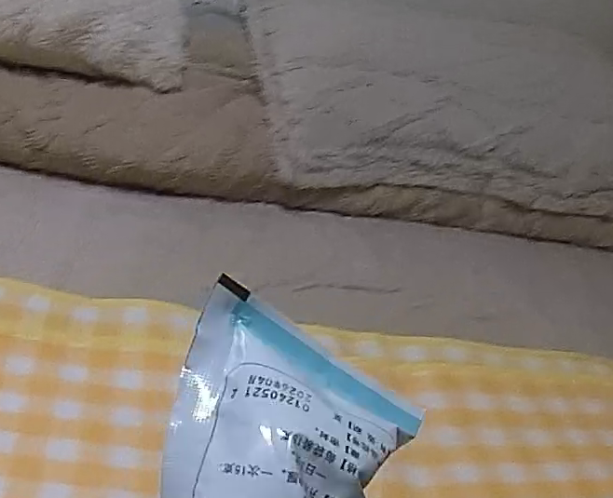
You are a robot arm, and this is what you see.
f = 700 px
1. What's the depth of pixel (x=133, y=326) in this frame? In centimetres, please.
52.1
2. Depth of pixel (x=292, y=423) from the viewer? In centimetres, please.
14.4
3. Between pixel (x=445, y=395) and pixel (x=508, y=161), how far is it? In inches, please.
18.2
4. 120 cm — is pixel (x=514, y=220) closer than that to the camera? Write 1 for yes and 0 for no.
1
